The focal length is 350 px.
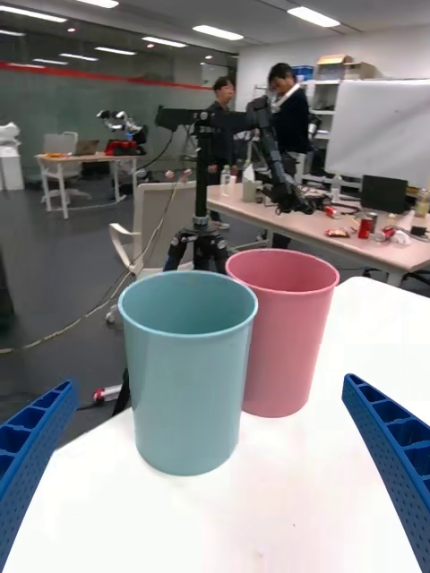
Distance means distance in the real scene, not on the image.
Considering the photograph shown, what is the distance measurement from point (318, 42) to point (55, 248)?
21.522 ft

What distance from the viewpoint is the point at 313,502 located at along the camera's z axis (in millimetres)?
423

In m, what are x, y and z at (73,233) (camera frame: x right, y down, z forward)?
(-1.635, -0.645, 4.099)

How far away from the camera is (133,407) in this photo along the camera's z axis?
1.479 ft

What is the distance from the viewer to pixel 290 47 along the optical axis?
23.632 feet

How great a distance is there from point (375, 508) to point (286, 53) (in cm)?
871.4

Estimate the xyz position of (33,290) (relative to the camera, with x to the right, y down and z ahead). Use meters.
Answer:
(-1.403, 0.017, 2.726)

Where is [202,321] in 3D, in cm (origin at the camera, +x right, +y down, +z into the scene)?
(-1.6, 4.9, 51.1)

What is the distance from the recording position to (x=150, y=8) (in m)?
5.702

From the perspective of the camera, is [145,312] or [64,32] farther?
[64,32]

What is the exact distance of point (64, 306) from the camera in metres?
2.513

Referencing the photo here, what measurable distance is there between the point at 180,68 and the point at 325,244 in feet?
23.872

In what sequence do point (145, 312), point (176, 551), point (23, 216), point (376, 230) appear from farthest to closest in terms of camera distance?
1. point (23, 216)
2. point (376, 230)
3. point (145, 312)
4. point (176, 551)

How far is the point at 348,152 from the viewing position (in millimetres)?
6201

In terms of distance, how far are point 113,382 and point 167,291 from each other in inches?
57.79

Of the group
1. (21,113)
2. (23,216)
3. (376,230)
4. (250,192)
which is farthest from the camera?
(21,113)

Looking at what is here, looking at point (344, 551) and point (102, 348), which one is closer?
point (344, 551)

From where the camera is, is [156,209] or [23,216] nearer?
[156,209]

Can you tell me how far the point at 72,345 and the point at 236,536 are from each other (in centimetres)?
191.9

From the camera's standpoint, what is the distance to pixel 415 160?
17.916ft

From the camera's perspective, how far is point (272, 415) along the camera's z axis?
54.7 cm

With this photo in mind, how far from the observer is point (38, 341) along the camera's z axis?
6.888ft

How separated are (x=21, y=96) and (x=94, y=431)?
7004 mm
